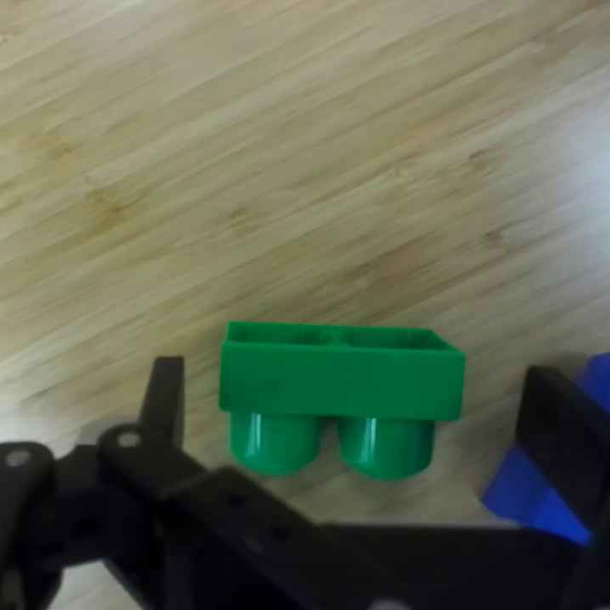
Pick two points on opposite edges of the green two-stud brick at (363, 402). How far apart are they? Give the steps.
True span ≈ 5.8 cm
Edge pixels: (219, 397), (460, 406)
Span in pixels = √((460 − 219)² + (406 − 397)²) = 241 px
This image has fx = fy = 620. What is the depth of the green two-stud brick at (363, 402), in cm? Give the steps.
Distance = focal length × true span ÷ span in pixels = 620 × 5.8 ÷ 241 = 14.9 cm
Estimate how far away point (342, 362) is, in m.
0.148
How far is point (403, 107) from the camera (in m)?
0.183
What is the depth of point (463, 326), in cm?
18.6
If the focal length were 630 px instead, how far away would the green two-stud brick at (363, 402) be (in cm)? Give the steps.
Distance = focal length × true span ÷ span in pixels = 630 × 5.8 ÷ 241 = 15.2 cm
